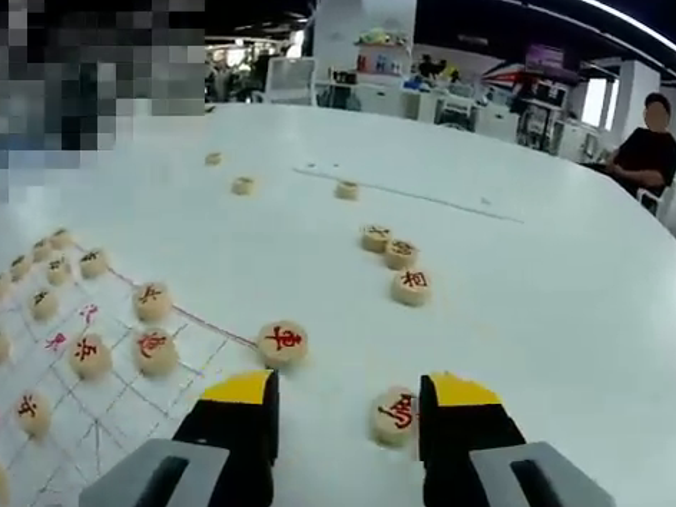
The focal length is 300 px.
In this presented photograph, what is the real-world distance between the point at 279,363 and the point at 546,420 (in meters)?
0.149

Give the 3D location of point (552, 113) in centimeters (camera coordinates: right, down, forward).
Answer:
(205.8, -131.5, 214.1)

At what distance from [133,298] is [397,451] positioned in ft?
0.582

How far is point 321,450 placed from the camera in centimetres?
11.4

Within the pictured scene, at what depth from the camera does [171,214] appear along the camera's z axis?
0.928 ft

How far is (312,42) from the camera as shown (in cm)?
409.9

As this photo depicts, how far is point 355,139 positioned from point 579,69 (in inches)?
108.95

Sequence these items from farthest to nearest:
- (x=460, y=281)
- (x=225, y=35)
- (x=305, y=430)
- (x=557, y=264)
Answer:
(x=225, y=35)
(x=557, y=264)
(x=460, y=281)
(x=305, y=430)

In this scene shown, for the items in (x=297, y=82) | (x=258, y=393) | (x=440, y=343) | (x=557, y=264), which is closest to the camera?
(x=258, y=393)

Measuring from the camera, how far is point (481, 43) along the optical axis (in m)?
3.648

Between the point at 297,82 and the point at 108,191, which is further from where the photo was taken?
the point at 297,82

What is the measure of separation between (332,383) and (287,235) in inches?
5.78

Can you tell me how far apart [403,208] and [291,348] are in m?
0.216

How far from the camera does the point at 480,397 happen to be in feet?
0.299

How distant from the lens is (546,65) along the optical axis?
1916mm

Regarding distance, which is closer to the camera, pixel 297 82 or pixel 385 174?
pixel 385 174

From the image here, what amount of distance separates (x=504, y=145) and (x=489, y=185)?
1.338 feet

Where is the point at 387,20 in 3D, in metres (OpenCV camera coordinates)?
(0.628, -3.032, 3.062)

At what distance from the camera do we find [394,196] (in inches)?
13.40

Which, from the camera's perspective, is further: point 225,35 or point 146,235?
point 225,35

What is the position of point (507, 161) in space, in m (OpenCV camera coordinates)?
(0.354, -0.189, 0.539)

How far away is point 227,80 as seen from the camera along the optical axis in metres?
4.091

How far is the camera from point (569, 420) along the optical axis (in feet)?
0.371
